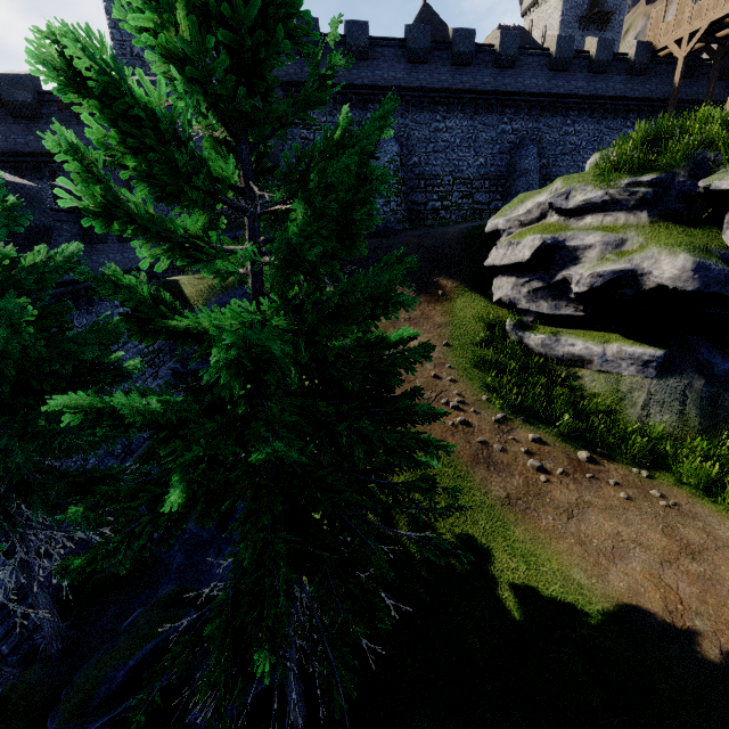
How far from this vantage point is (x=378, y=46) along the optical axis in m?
22.9

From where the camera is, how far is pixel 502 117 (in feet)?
84.9

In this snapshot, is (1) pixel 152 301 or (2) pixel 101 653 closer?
(1) pixel 152 301

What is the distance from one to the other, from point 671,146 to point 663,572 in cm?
1195

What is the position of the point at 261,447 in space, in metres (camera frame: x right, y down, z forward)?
(-0.87, 0.70, 3.07)

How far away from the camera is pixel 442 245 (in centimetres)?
1861

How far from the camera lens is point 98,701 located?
6.81m

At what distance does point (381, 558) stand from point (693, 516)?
27.6 ft

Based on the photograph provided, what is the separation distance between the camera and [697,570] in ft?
22.3

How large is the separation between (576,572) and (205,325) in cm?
777

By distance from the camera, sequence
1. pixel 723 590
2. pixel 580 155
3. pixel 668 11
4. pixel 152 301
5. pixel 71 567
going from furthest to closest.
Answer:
pixel 668 11 > pixel 580 155 > pixel 723 590 > pixel 152 301 > pixel 71 567

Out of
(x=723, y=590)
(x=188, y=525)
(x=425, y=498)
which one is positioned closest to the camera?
(x=425, y=498)

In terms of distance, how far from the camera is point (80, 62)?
2793 millimetres

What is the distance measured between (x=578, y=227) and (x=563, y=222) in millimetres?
514

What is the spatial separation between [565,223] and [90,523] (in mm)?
14557

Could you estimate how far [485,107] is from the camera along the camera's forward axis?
25.5 metres

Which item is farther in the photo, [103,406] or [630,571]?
[630,571]

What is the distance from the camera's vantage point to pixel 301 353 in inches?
153

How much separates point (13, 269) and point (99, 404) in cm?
696

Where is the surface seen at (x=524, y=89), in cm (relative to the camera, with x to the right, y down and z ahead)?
(1101, -1893, 2508)

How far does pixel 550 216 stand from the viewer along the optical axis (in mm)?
12352

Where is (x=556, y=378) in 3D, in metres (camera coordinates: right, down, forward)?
(6.42, 0.48, 12.20)

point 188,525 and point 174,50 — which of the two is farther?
point 188,525
